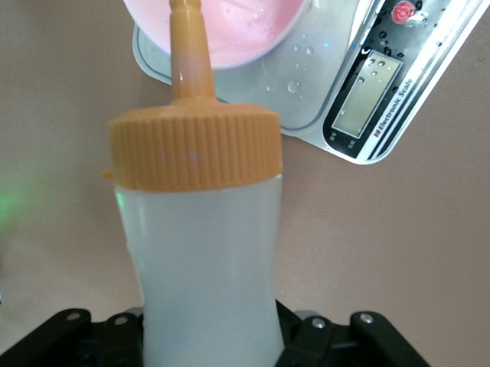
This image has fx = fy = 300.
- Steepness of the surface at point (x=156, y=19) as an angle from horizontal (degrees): 55
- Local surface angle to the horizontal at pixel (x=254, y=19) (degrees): 14
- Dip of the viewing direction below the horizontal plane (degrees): 59
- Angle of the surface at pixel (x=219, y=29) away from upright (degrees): 66
